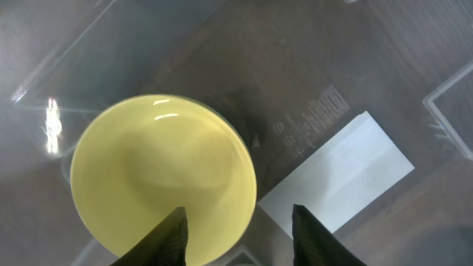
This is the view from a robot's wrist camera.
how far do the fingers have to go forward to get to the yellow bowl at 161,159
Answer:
About 9.7 cm.
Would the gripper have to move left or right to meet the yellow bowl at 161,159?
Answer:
For the yellow bowl at 161,159, it's left.
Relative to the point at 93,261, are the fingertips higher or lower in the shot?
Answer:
In the shot, the fingertips appear higher than the point at 93,261.
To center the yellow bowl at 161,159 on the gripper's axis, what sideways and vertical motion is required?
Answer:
It's 6.0 cm left and 3.0 cm down.
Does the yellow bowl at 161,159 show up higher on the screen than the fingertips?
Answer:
Yes.
